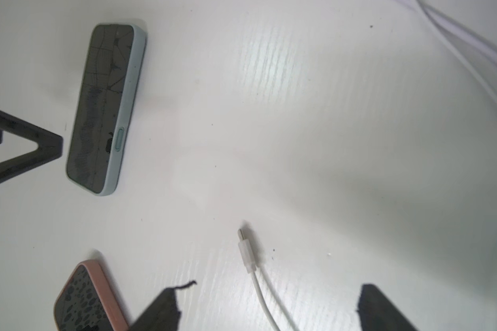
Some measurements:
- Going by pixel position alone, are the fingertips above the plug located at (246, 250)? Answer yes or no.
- No
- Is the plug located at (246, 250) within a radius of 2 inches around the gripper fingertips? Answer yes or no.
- No
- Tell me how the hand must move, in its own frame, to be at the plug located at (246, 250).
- 0.6 inches to the left, 1.6 inches down, 2.6 inches forward
